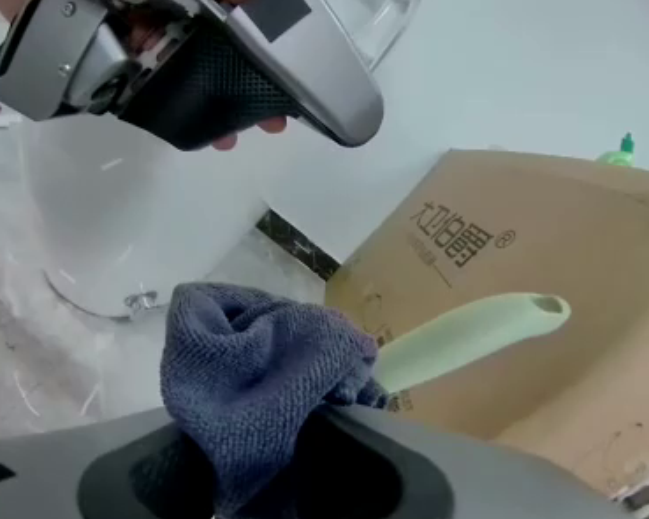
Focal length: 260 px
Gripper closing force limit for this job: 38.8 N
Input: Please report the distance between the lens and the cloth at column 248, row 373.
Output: roughly 82 millimetres
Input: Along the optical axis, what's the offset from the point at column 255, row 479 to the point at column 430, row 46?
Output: roughly 642 millimetres
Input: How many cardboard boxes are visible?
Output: One box
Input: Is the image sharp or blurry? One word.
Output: Blurry
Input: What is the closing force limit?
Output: The gripper closing force limit is 38.8 N.
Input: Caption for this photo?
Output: A gripper camera view shows a bunched-up fabric item and a pale handle near a cardboard box.
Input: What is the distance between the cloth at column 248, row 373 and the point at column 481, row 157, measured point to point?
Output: roughly 719 millimetres
